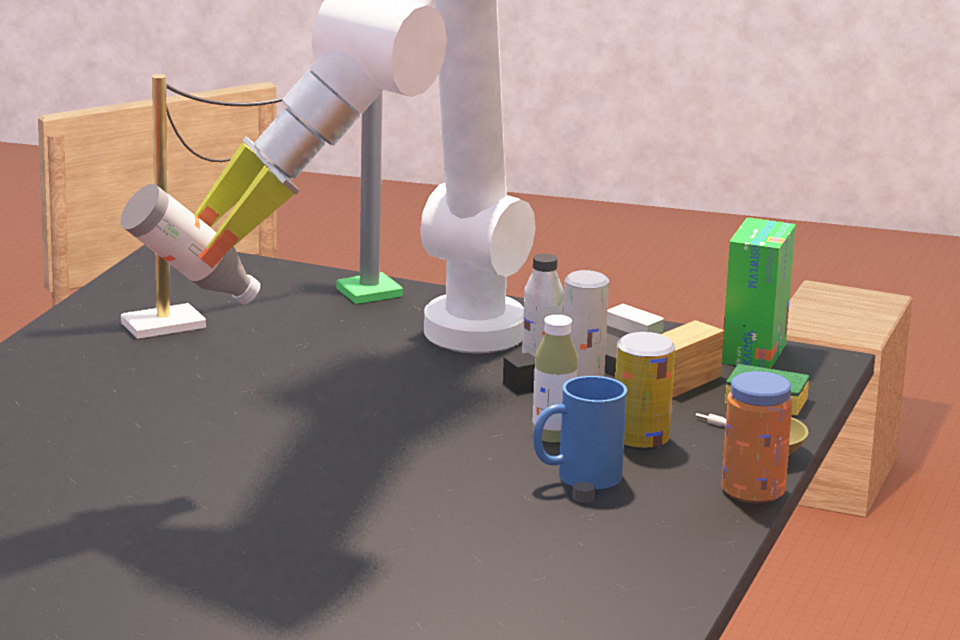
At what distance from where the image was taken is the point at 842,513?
472.6cm

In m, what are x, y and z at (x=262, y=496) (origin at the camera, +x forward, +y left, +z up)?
(2.767, 0.237, -0.192)

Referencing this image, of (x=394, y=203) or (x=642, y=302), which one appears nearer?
(x=642, y=302)

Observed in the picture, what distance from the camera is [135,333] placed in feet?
10.403

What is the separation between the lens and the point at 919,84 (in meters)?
6.053

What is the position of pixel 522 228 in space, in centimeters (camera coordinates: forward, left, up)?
(314.8, -5.3, 11.3)

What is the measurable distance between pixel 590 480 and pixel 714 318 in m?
2.848

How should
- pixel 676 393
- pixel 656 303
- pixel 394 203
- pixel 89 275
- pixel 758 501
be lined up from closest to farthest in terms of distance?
1. pixel 758 501
2. pixel 676 393
3. pixel 89 275
4. pixel 656 303
5. pixel 394 203

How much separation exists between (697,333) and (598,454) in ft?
1.123

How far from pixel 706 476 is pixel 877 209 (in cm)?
344.4

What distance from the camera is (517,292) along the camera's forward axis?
5.730m

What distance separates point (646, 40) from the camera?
615.8cm

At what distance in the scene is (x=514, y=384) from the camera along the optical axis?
3049 millimetres

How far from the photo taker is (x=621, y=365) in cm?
288.3

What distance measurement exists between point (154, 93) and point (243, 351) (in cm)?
33.6

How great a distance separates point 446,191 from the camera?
312.9 centimetres

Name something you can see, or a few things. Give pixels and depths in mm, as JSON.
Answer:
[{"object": "mug", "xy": [588, 431], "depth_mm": 2783}, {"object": "bottle", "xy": [553, 372], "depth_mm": 2889}]

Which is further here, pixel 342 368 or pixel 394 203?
pixel 394 203
